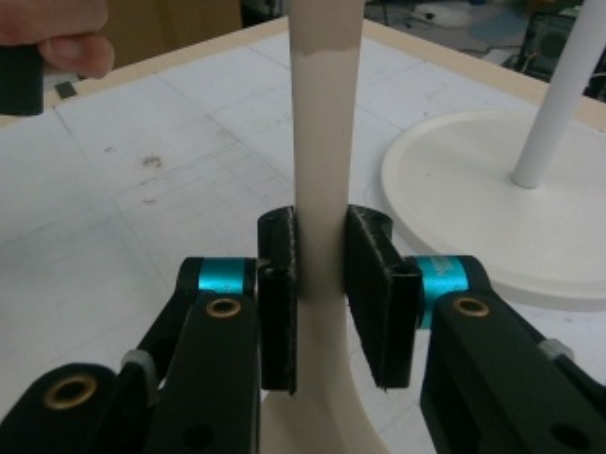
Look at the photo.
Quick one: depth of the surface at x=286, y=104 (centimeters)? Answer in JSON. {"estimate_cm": 42.9}
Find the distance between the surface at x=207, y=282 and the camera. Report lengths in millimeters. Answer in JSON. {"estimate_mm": 79}
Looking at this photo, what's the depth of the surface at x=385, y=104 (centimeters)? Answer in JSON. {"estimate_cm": 42.1}
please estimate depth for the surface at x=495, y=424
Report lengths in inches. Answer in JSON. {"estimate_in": 2.0}
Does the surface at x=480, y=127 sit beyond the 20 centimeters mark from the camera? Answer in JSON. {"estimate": true}
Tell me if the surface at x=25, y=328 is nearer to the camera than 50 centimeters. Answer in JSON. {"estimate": true}
